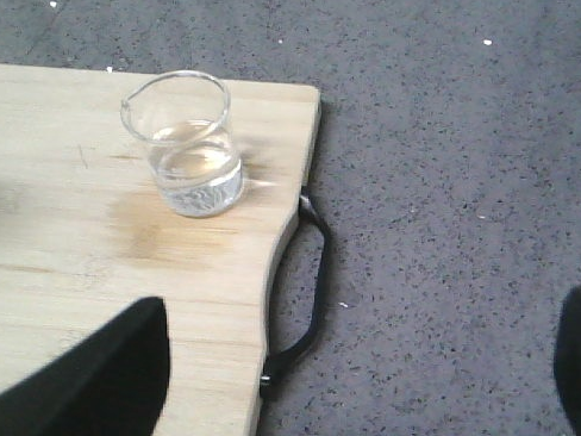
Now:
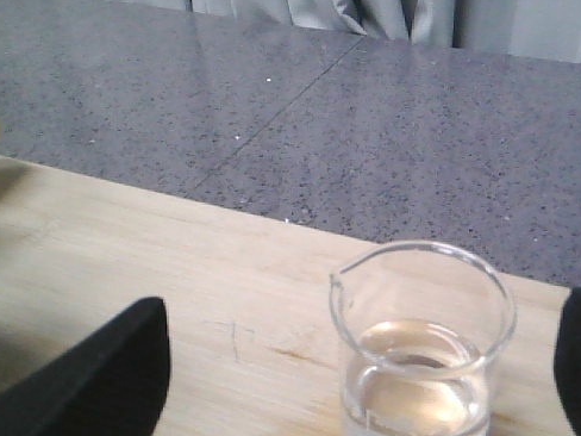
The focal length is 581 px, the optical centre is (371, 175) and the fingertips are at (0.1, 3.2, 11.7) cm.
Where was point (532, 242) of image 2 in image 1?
[297, 57]
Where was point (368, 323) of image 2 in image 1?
[155, 126]
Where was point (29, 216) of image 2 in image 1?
out of view
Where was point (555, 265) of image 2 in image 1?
[311, 70]
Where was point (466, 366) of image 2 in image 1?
[205, 132]
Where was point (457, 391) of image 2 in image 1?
[217, 152]
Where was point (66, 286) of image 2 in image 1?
out of view
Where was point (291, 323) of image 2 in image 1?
[120, 139]
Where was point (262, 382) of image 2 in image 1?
[106, 176]
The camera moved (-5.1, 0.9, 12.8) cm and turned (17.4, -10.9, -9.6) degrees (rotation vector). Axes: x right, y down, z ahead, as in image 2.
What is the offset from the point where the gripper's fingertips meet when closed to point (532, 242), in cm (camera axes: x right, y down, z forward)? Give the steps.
In image 1: (297, 57)
Lens distortion: small
With the camera's turn undone = (297, 57) rotated by (-17.4, 10.9, 9.6) degrees = (414, 234)
Parallax in x = 414 - 532 = -118 px
Pixels from centre = 414 - 371 = 43 px
Depth = (focal length * move right - pixels from centre * move ahead) / parallax = (581 * (-5.1) - 43 * 12.8) / (-118) = (-2963.1 - 550.4) / (-118) = -3513.5 / (-118) = 29.8 cm
Right of the camera = (x - centre x) * depth / focal length = (532 - 371) * 29.8 / 581 = 8.3 cm
Down from the camera = (y - centre y) * depth / focal length = (242 - 175) * 29.8 / 581 = 3.4 cm
From the fingertips = (right, down, depth) - fingertips = (8.3, 3.4, 29.8) - (0.1, 3.2, 11.7) = (8.2, 0.2, 18.1) cm
Is that point where the fingertips would close? no
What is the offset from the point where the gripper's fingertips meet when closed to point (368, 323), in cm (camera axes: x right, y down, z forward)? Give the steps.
In image 1: (155, 126)
Lens distortion: small
With the camera's turn undone = (155, 126) rotated by (-17.4, 10.9, 9.6) degrees = (268, 277)
Parallax in x = 268 - 368 = -100 px
Pixels from centre = 268 - 371 = -103 px
Depth = (focal length * move right - pixels from centre * move ahead) / parallax = (581 * (-5.1) - (-103) * 12.8) / (-100) = (-2963.1 - (-1318.4)) / (-100) = -1644.7 / (-100) = 16.4 cm
Right of the camera = (x - centre x) * depth / focal length = (368 - 371) * 16.4 / 581 = -0.1 cm
Down from the camera = (y - centre y) * depth / focal length = (323 - 175) * 16.4 / 581 = 4.2 cm
From the fingertips = (right, down, depth) - fingertips = (-0.1, 4.2, 16.4) - (0.1, 3.2, 11.7) = (-0.2, 1.0, 4.7) cm
Is that point where the fingertips would close? no
